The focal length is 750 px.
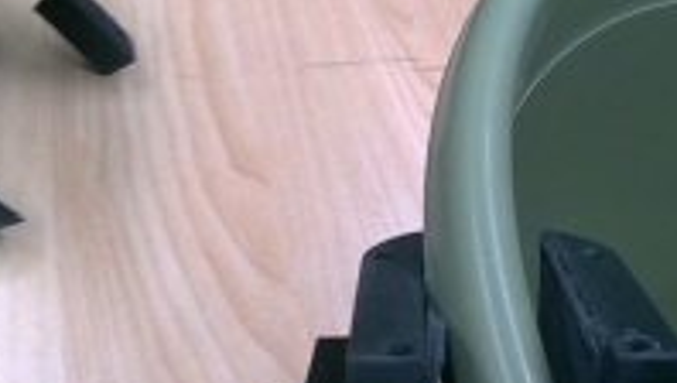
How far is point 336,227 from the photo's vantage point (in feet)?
1.042

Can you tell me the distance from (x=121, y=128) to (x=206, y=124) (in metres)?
0.036

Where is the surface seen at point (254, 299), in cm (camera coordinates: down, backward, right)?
(4.2, -29.2, -3.2)

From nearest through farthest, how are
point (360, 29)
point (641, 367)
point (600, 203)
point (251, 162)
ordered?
point (641, 367)
point (600, 203)
point (251, 162)
point (360, 29)

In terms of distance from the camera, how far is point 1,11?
0.366m

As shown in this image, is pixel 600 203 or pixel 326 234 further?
pixel 326 234

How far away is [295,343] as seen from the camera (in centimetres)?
28.3

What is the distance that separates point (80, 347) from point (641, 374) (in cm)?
24.0

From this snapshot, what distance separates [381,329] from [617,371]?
0.96 inches

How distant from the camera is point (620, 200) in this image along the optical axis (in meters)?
0.193

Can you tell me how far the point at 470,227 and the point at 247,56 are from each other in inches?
11.78

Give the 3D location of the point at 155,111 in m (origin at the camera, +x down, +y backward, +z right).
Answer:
(-0.035, -0.343, -0.079)

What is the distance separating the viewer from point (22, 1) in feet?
1.220

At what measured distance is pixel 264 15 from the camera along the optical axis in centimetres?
39.1

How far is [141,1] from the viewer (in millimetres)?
384

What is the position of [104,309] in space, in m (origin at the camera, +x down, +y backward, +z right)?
(0.044, -0.283, -0.085)

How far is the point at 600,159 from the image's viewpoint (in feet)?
0.605

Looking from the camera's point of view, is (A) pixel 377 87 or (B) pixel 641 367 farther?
(A) pixel 377 87

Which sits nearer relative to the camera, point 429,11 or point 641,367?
point 641,367

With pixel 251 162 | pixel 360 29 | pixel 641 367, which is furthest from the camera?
pixel 360 29

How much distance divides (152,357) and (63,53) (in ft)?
0.518

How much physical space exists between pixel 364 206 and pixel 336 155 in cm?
3.0

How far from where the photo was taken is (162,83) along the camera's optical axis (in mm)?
354
